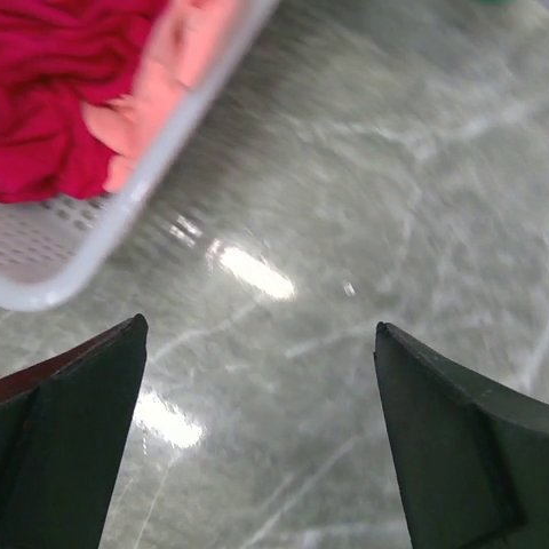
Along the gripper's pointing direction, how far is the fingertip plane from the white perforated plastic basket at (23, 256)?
~95 millimeters

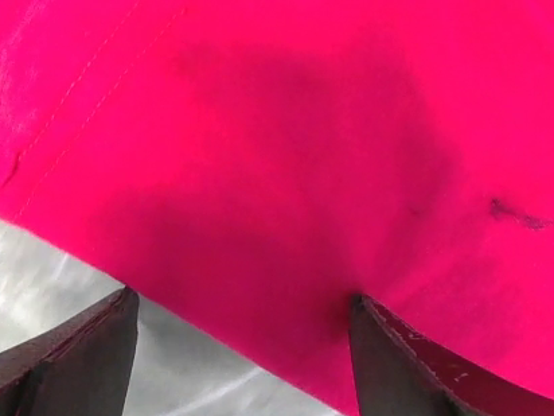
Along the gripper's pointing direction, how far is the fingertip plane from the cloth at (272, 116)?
~21 millimeters

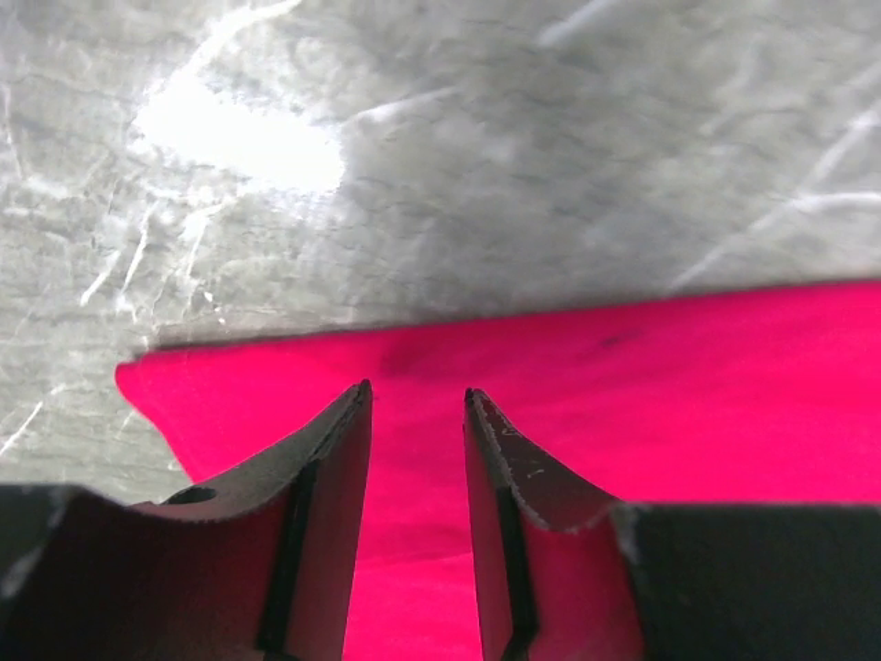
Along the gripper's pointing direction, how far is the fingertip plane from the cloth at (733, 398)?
~20 millimeters

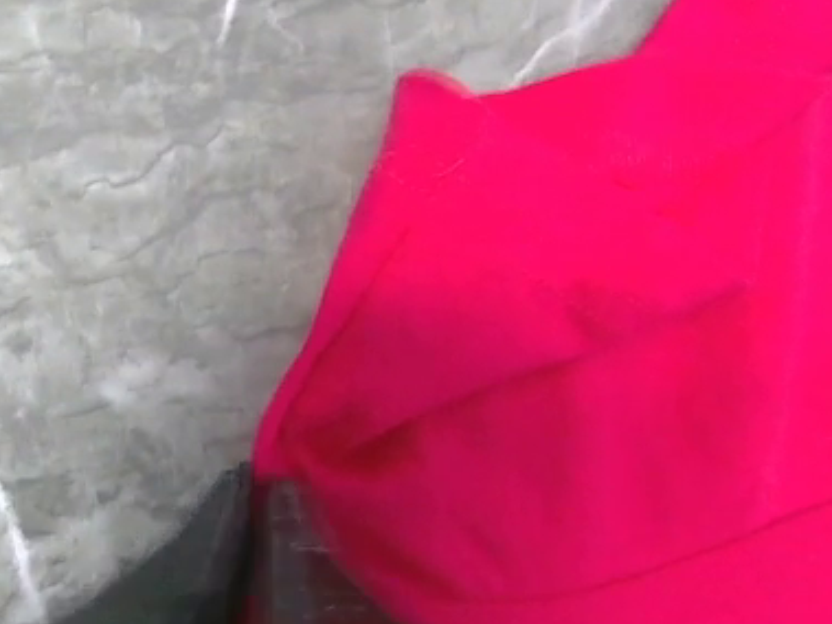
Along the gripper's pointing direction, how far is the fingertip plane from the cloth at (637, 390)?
~37 millimeters

